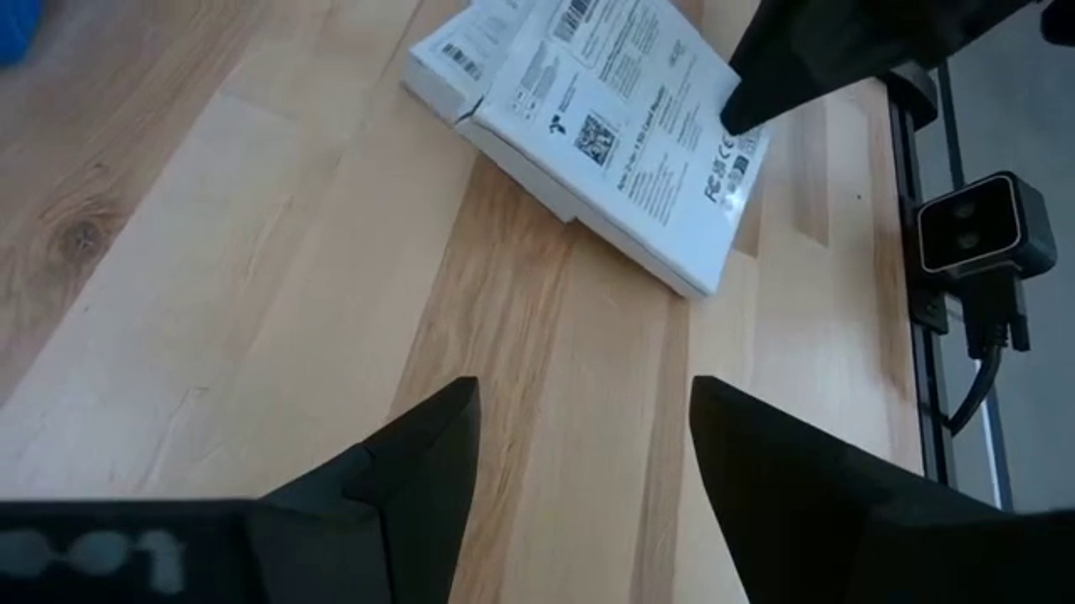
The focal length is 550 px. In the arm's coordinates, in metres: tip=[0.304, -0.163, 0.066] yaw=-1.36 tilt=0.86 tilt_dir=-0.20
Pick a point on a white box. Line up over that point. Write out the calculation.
White box: pixel (580, 84)
Going straight down, the gripper lands at: (478, 455)
Offset right in the image ≈ 0.020 m
Offset up in the image ≈ 0.126 m
Image right, in the arm's axes = (cos(yaw), sin(yaw)) = (cos(-1.36), sin(-1.36)) = (0.209, -0.978)
Image up, in the arm's axes = (-sin(yaw), cos(yaw)) = (0.978, 0.209)
Move = offset right × image right + offset up × image up = 0.020 × (0.209, -0.978) + 0.126 × (0.978, 0.209) = (0.127, 0.007) m
Goal = tip + move = (0.304, -0.163) + (0.127, 0.007) = (0.431, -0.156) m
Length of the move = √(0.127² + 0.007²) = 0.127 m
Lined up before moving (within 0.02 m)? 0.127 ≥ 0.02, so no
